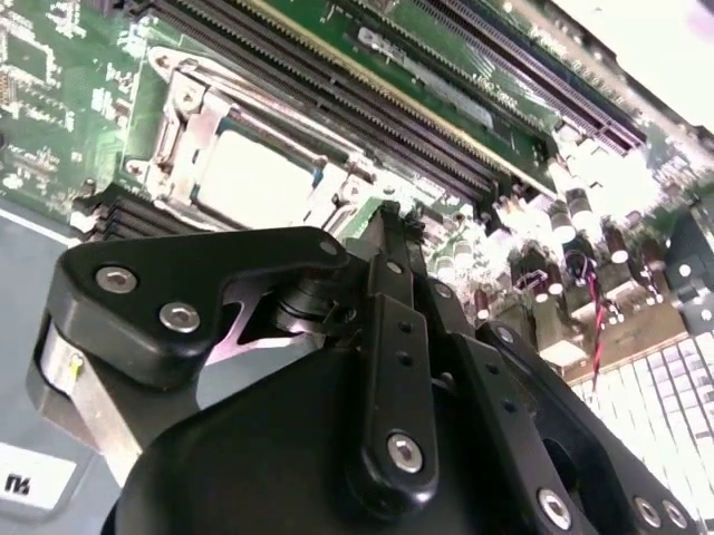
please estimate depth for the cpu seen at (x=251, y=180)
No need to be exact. Approximately 176 mm
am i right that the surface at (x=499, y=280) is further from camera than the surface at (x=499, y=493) Yep
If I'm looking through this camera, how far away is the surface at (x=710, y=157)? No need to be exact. Approximately 150 mm
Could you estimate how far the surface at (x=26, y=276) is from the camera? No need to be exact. Approximately 206 mm
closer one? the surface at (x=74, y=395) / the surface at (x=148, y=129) The surface at (x=74, y=395)
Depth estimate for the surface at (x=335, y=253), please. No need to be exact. Approximately 114 mm
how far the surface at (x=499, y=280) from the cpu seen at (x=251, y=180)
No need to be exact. Approximately 121 mm
